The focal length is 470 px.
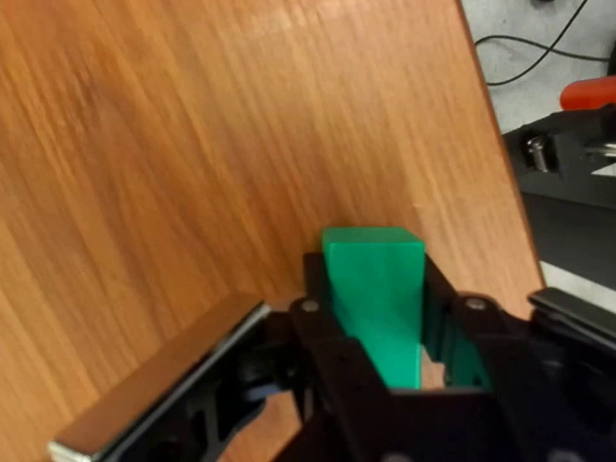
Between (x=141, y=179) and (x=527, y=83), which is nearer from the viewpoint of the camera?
(x=141, y=179)

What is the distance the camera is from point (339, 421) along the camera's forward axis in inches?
3.06

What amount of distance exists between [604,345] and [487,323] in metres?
0.025

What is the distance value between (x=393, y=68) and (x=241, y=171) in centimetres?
6.6

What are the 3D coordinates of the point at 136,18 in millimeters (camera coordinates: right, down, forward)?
(-56, -69, 152)

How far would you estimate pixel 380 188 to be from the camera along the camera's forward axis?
0.581 ft

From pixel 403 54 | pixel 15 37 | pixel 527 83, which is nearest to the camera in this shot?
pixel 15 37

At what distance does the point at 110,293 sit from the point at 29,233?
0.034 meters

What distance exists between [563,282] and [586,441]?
3.919ft

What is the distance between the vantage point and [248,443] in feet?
0.605

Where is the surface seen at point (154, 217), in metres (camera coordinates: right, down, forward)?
(-0.054, -0.005, 0.163)

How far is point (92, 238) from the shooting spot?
0.528ft

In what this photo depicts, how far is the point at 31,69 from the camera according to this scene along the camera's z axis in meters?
0.149

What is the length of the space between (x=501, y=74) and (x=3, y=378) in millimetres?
1039

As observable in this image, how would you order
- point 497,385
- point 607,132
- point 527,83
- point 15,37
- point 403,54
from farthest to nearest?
point 527,83
point 607,132
point 403,54
point 15,37
point 497,385

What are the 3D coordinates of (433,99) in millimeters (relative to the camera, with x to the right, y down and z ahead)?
(46, -48, 175)

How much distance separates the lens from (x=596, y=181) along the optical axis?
415mm

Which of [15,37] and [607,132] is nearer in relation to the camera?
[15,37]

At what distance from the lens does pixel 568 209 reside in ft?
1.370

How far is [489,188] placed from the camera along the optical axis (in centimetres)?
18.5

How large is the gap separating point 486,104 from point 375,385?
0.428ft

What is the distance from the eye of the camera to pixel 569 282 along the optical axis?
1.131 meters
